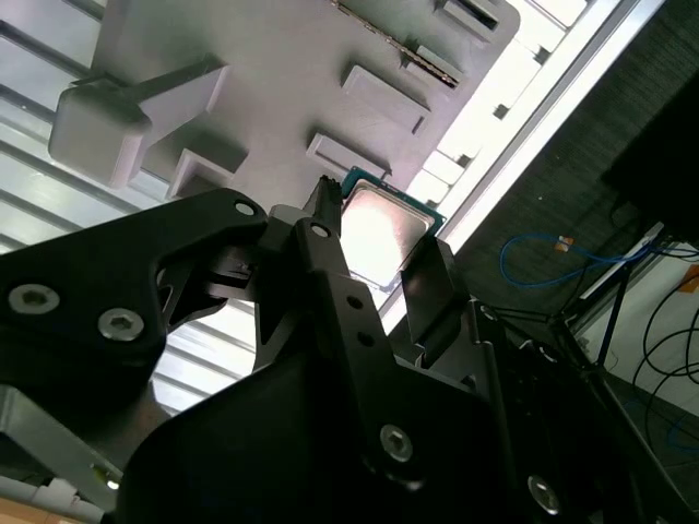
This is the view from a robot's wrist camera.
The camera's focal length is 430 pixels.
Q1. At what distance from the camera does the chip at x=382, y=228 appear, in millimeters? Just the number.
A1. 155

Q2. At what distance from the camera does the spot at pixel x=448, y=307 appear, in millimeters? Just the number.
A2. 132

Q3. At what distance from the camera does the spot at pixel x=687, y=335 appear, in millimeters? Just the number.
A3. 1287

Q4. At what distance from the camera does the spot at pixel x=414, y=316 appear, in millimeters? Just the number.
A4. 146

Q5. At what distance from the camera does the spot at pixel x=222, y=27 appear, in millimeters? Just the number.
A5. 259

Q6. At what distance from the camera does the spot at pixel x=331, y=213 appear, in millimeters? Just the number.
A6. 132

